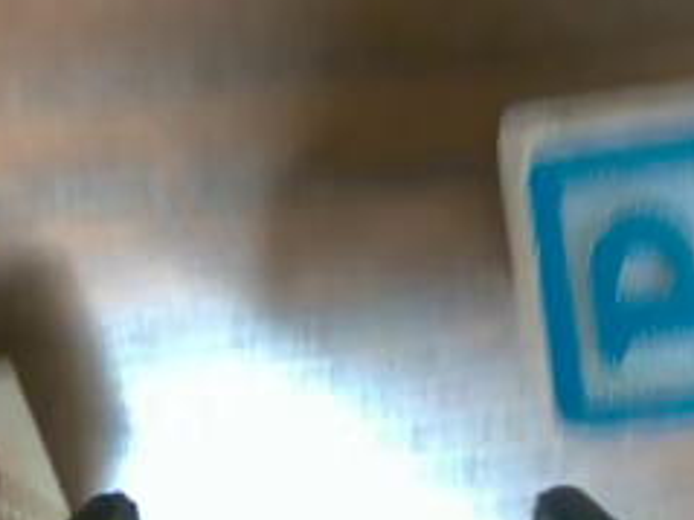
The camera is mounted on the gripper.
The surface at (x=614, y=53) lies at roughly 11.7 centimetres from the camera.
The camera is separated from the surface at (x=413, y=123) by 12.0 centimetres.
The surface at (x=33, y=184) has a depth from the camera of 12.6 centimetres.
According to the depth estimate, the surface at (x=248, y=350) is 12.9 centimetres from the camera.
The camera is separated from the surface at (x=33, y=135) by 12.5 centimetres.
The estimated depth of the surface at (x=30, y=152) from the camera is 12.5 centimetres.
